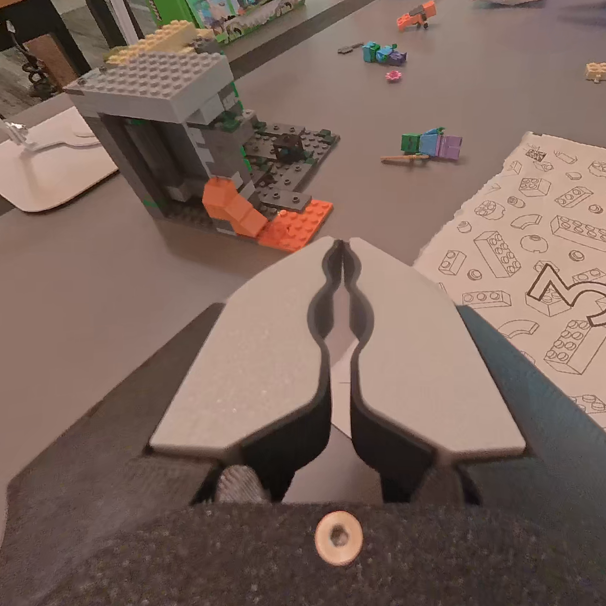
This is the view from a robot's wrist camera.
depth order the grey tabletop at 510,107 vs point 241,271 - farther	the grey tabletop at 510,107
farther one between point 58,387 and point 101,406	point 58,387
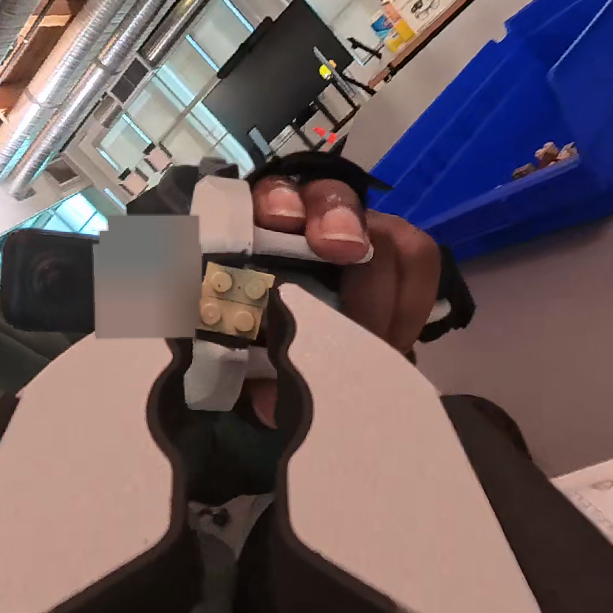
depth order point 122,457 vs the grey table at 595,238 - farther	the grey table at 595,238
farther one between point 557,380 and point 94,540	point 557,380
